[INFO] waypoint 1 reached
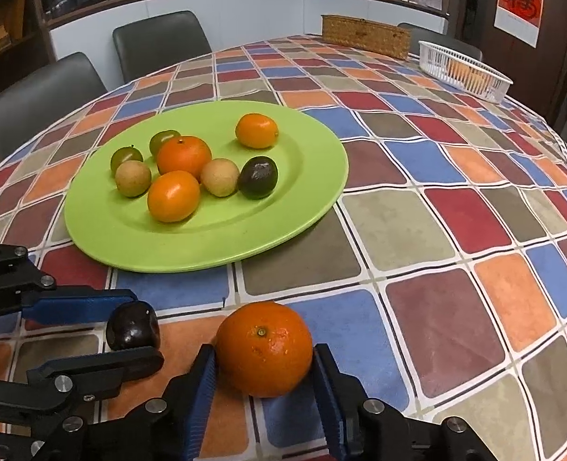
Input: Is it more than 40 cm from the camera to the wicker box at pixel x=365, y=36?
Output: Yes
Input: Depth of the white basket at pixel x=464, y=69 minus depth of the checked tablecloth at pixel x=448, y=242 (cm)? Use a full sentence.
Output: The offset in depth of the white basket at pixel x=464, y=69 relative to the checked tablecloth at pixel x=448, y=242 is 30.6 cm.
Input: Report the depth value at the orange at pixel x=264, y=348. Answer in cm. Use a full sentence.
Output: The z-distance from the camera to the orange at pixel x=264, y=348 is 9.6 cm.
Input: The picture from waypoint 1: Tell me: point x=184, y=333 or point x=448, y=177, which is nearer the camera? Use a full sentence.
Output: Out of point x=184, y=333 and point x=448, y=177, closest to the camera is point x=184, y=333.
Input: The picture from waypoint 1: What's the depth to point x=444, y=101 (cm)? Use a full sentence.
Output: The distance from the camera to point x=444, y=101 is 41.8 cm.
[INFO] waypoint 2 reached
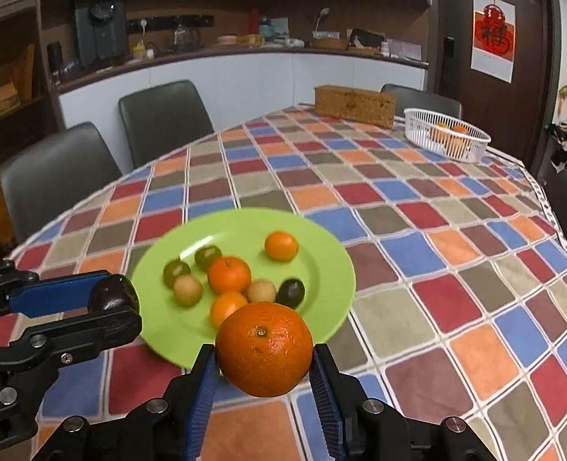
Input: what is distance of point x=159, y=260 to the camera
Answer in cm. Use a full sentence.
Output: Point x=159, y=260 sits 29.1 cm from the camera.
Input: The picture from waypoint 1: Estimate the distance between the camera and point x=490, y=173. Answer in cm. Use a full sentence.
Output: Measured from the camera, point x=490, y=173 is 25.8 cm away.
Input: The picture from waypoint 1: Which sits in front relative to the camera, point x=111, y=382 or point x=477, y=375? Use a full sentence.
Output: When point x=111, y=382 and point x=477, y=375 are compared by distance to the camera, the closer is point x=111, y=382.
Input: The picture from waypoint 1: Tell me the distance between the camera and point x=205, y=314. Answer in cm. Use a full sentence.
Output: Point x=205, y=314 has a depth from the camera of 13.9 cm.
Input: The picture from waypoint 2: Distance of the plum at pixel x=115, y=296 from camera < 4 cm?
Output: No
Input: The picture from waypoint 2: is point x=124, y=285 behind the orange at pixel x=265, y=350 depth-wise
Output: Yes
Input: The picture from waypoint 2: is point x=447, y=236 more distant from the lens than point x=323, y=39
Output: No
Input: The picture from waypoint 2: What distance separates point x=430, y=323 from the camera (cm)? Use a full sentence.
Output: Looking through the camera, point x=430, y=323 is about 24.2 cm away.
